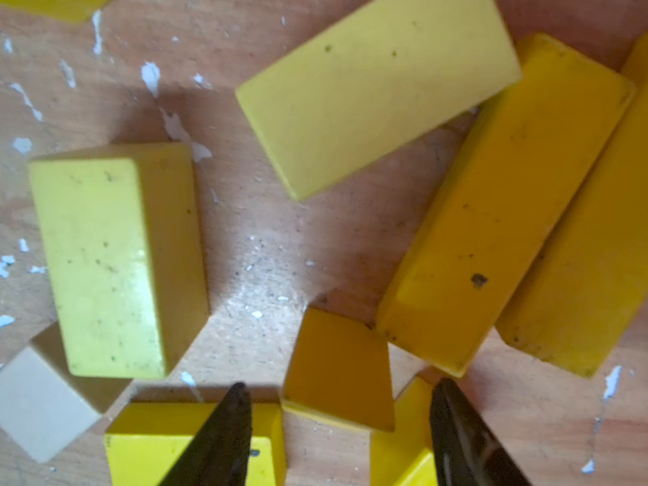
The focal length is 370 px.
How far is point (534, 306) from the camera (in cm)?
10.8
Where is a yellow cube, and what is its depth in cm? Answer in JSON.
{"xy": [113, 195], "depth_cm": 9.3}
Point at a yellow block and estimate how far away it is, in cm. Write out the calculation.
Position in the image: (419, 54)
Endpoints: (265, 149), (497, 8)
Apparent size = √((497 - 265)² + (149 - 8)²) = 271 px
True size ≈ 5.9 cm
Depth = focal length × true size / apparent size = 370 × 5.9 / 271 = 8.1 cm
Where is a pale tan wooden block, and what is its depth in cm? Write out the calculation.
Position in the image: (44, 405)
Endpoints: (16, 355), (89, 427)
Apparent size = √((89 - 16)² + (427 - 355)²) = 103 px
True size ≈ 2.8 cm
Depth = focal length × true size / apparent size = 370 × 2.8 / 103 = 10.1 cm
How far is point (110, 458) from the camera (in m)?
0.129
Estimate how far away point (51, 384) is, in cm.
10.6
